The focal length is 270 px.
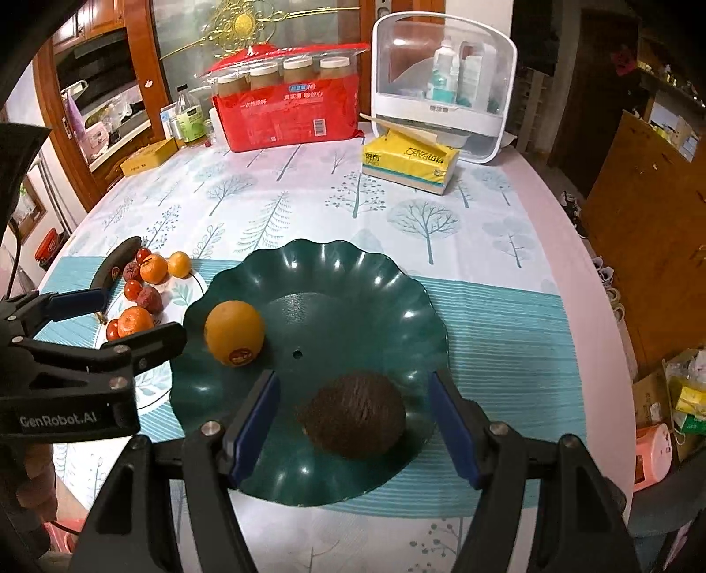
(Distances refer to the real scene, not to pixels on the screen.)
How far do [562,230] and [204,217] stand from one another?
571mm

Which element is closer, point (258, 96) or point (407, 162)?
point (407, 162)

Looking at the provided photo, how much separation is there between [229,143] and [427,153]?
426 millimetres

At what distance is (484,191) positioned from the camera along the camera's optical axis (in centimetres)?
37.7

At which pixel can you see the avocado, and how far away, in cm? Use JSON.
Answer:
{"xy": [355, 414], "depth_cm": 14.7}

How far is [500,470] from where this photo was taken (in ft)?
0.18

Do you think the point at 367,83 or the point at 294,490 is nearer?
the point at 294,490

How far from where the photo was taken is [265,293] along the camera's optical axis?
0.26m

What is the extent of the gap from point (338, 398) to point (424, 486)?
0.339 ft

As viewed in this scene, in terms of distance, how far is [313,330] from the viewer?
0.24 m

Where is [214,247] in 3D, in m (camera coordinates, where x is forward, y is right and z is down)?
(0.315, -0.183, -0.073)

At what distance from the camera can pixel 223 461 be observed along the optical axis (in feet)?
0.20

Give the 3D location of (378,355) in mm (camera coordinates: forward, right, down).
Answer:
(222, 20, 43)

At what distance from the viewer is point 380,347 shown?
0.739 ft

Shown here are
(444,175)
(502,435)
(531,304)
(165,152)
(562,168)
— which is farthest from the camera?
(562,168)

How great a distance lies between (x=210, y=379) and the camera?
20.6cm

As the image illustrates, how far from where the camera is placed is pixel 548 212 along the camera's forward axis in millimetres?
357

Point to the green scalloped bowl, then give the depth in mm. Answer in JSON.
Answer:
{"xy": [353, 273], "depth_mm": 261}

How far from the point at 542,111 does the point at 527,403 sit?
3.29 meters
